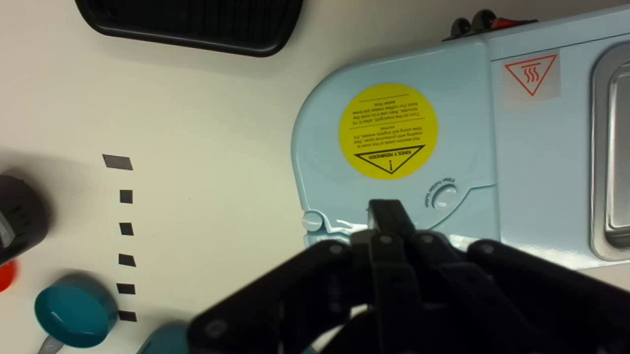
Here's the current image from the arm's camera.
Do you know how wide the yellow sticker is? (in cm) Answer in JSON.
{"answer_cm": 6.4}
what is distance between the round button @ (x=444, y=197) and the small round knob @ (x=313, y=221)
(in cm) Answer in JSON.
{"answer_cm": 9.3}
